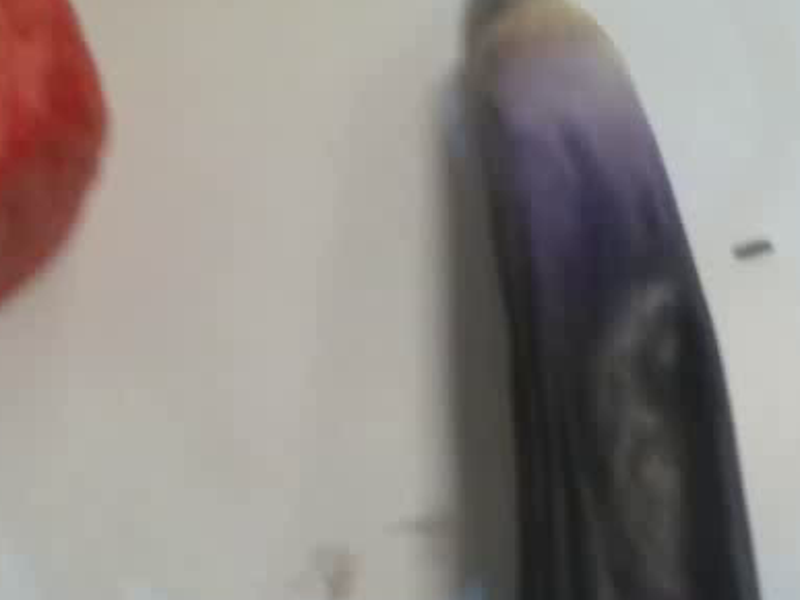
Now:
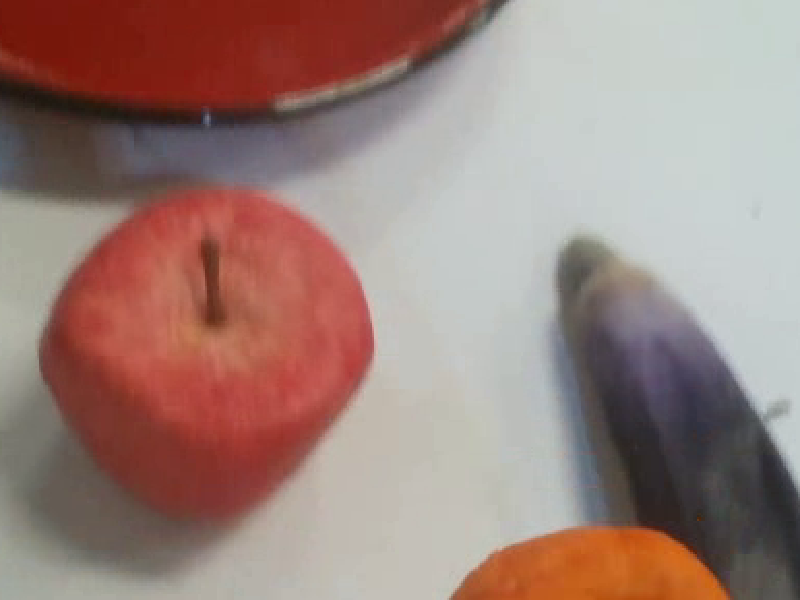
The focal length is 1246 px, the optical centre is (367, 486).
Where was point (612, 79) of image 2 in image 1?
out of view
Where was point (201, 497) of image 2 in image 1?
out of view
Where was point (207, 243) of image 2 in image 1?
out of view
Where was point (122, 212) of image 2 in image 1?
out of view
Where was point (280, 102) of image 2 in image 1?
out of view
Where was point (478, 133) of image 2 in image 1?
out of view
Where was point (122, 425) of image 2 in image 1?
out of view
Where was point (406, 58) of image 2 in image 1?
out of view
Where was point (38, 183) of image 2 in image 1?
out of view
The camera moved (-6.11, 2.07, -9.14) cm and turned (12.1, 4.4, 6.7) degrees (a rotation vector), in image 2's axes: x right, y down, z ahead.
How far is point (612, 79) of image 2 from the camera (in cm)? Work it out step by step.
Match in image 1: out of view, so can't triangulate
Depth by eye ≈ 38.0 cm
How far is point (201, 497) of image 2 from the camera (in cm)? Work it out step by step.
Match in image 1: out of view, so can't triangulate
Depth by eye ≈ 27.4 cm
